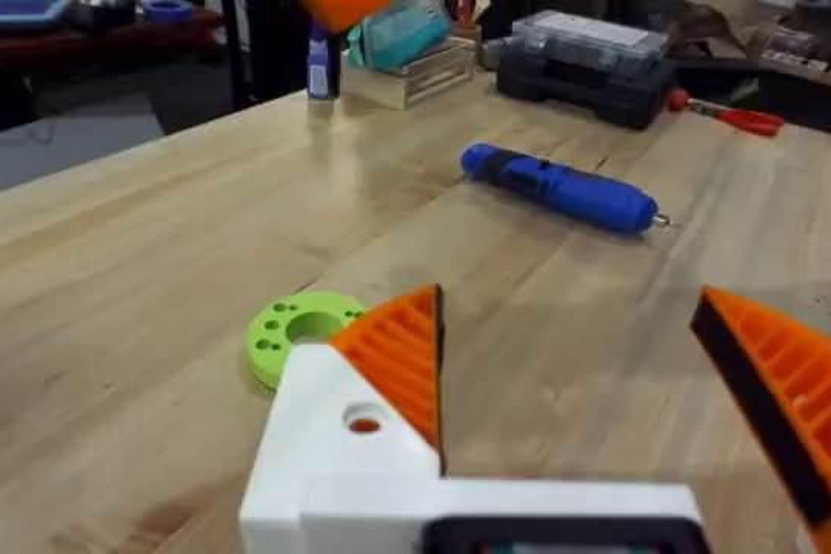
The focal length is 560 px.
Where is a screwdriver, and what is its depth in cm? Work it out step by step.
Position in the image: (564, 182)
Edge pixels: (461, 160), (668, 221)
Apparent size = √((668 - 461)² + (221 - 160)²) = 216 px
Actual size ≈ 22.3 cm
Distance = focal length × actual size / apparent size = 560 × 22.3 / 216 = 57.8 cm
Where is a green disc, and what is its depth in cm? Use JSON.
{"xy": [303, 333], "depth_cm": 40.2}
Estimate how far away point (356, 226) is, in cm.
52.9
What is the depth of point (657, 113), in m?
0.818
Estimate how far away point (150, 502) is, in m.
0.300
